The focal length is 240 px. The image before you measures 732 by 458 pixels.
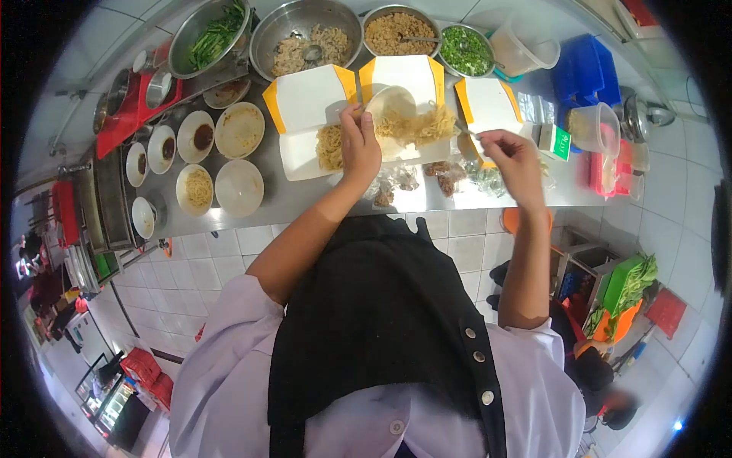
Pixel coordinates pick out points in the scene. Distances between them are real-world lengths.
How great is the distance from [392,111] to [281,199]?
0.37 meters

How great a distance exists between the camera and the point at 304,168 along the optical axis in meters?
0.57

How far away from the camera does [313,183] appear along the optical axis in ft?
1.95

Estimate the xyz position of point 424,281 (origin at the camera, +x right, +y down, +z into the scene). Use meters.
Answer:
(0.072, 0.059, 0.314)

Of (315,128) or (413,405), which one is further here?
(315,128)

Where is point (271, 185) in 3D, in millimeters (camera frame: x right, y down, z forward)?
(-280, -147, 602)

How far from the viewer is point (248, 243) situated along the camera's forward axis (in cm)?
151.5

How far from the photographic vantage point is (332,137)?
537mm

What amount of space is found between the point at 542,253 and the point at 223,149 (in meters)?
0.77

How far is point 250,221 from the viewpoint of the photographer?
63.2 centimetres

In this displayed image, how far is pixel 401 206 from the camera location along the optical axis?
63.6 centimetres

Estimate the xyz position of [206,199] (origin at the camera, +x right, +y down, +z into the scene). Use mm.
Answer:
(-492, -116, 565)

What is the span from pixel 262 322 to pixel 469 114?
0.65 metres

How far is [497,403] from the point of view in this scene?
15.7 centimetres

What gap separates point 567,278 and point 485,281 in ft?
2.40

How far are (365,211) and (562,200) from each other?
2.818 feet

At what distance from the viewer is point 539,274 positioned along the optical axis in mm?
322

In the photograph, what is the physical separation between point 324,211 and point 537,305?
42.2 centimetres

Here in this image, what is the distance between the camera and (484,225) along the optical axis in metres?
1.55
